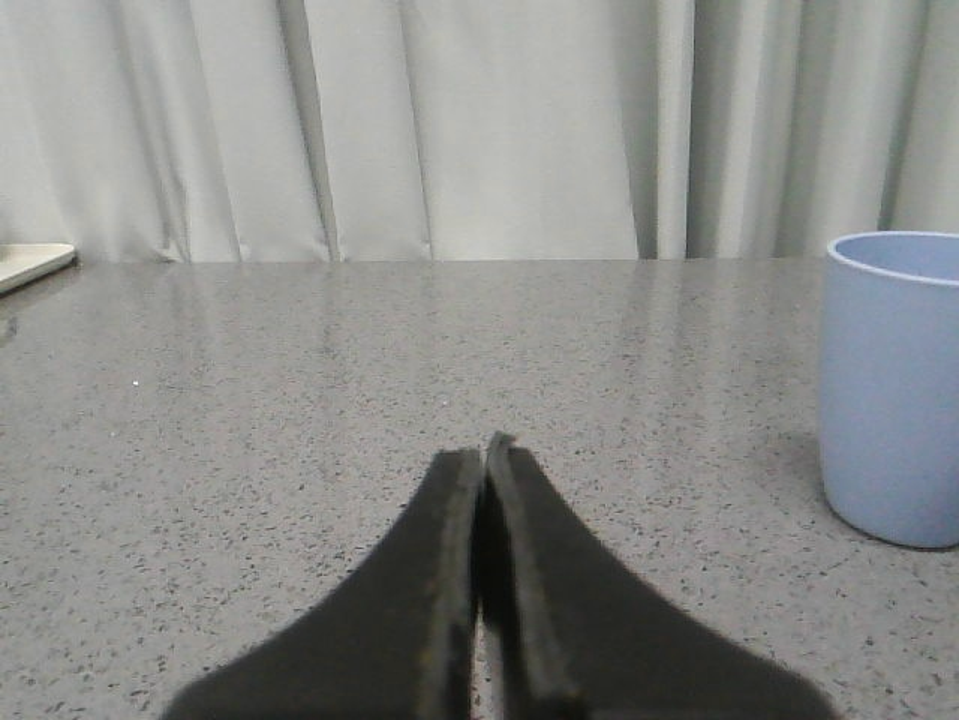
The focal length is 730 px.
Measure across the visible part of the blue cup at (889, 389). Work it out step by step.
Physical size ≈ 12.0 cm
Opposite edges: (889, 233), (889, 540)
Size in the image = 540 − 233 = 307 px
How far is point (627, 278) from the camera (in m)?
0.626
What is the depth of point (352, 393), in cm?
41.5
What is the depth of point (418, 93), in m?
0.661
